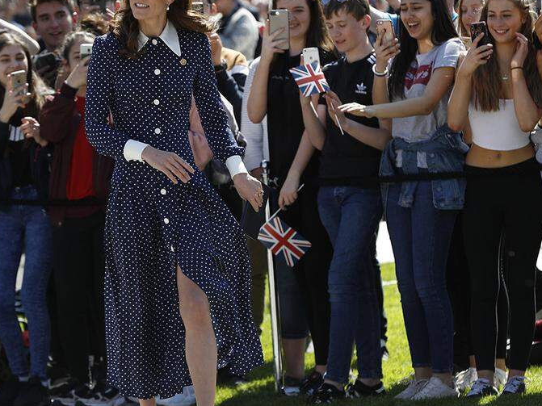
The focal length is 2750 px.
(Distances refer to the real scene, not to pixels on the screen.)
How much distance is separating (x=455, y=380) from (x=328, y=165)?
1.40 metres

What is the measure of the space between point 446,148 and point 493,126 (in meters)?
0.39

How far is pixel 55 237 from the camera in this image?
1597cm

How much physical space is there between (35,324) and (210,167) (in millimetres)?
1514

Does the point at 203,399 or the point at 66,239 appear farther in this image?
the point at 66,239

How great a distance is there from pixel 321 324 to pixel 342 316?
0.97 metres

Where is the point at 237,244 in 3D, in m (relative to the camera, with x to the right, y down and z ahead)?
(-0.16, 0.20, 13.09)

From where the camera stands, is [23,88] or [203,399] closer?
[203,399]

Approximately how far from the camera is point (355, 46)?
15366 millimetres

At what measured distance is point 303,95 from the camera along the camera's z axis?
15.1 metres

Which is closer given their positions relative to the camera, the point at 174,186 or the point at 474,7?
the point at 174,186

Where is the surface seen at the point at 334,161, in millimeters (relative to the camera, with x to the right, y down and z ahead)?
(356, -230, 15373)

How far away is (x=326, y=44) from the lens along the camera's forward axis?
52.2 ft

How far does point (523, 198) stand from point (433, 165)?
0.57m

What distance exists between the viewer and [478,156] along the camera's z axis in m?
14.7

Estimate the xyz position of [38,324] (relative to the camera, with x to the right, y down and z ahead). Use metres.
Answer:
(-1.37, 0.72, 16.14)

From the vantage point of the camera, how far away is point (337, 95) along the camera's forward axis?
600 inches

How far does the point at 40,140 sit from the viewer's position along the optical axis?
627 inches

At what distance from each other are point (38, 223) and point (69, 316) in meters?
0.58

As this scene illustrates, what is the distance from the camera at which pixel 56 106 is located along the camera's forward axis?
15.7 m

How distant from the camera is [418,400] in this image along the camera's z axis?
14606 millimetres
